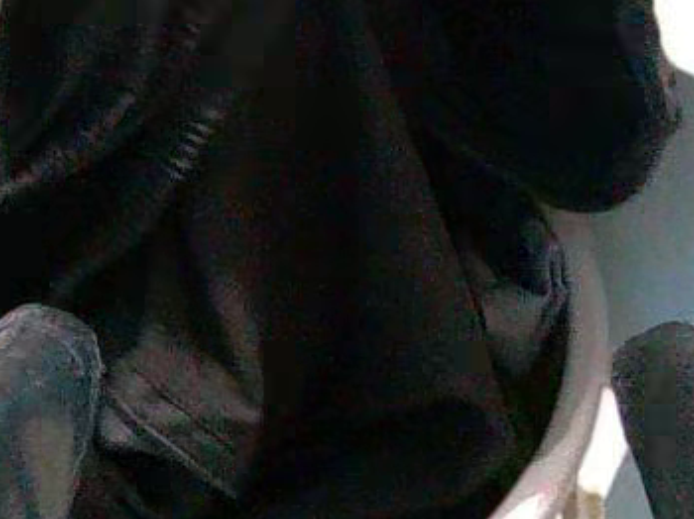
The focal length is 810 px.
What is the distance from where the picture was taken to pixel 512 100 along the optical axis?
0.983 ft

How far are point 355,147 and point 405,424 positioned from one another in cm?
9.5

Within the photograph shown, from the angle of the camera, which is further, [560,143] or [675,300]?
[675,300]

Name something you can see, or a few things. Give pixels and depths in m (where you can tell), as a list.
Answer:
- basket [534, 510]: 0.262 m
- garment [338, 173]

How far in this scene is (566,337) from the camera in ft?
1.015

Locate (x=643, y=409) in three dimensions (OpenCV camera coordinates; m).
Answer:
(0.035, 0.018, 0.097)

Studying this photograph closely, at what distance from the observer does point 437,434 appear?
10.52 inches

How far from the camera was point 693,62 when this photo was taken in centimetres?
30.7

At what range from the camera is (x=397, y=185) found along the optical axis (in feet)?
0.828

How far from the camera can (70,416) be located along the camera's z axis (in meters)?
0.089

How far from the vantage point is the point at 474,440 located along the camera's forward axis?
264mm

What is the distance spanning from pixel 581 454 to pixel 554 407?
0.076 ft

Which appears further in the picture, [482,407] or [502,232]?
[502,232]

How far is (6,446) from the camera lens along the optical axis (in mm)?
71

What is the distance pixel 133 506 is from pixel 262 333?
0.077 metres

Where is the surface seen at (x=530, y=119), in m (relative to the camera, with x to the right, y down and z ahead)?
(0.066, -0.050, 0.299)

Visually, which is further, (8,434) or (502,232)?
(502,232)

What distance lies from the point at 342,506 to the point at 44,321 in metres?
0.193
